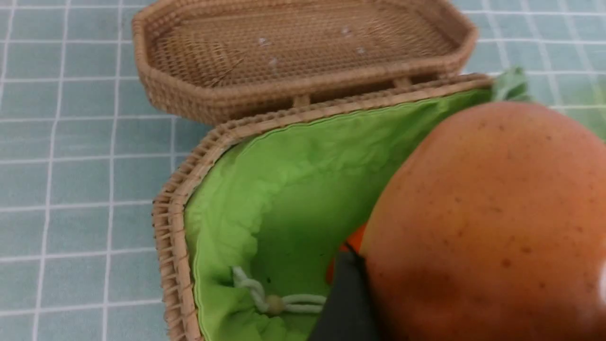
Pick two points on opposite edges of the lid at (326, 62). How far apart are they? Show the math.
Physical span ≈ 26.0 cm
Opposite edges: (135, 62), (466, 62)
Span in pixels = 466 - 135 = 331 px
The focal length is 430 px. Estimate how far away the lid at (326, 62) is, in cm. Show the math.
Depth = focal length * physical span / span in pixels = 430 * 26.0 / 331 = 33.8 cm
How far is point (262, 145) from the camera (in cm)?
28.0
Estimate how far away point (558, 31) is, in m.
0.495
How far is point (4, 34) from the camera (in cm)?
39.4
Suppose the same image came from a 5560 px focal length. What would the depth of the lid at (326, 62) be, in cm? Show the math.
Depth = focal length * physical span / span in pixels = 5560 * 26.0 / 331 = 436.7 cm
